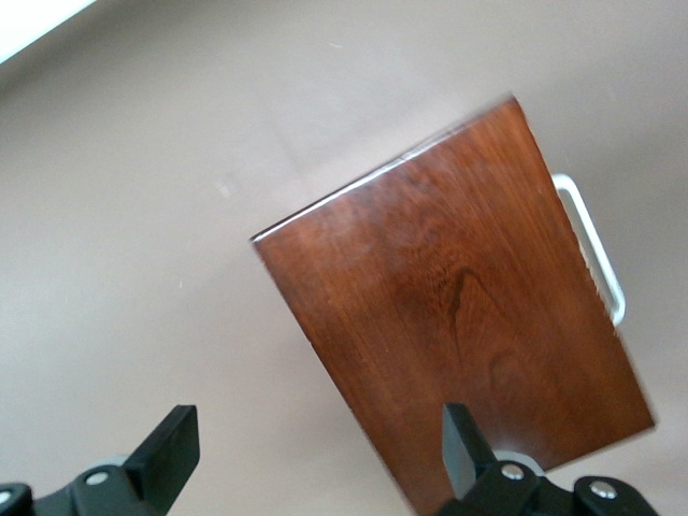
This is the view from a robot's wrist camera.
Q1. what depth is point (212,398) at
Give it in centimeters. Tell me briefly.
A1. Roughly 64.8 centimetres from the viewpoint.

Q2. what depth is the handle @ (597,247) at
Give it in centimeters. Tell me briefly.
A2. Roughly 56.2 centimetres from the viewpoint.

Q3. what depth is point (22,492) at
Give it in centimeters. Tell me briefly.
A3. Roughly 10.6 centimetres from the viewpoint.

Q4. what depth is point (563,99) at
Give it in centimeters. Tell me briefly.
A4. Roughly 52.4 centimetres from the viewpoint.

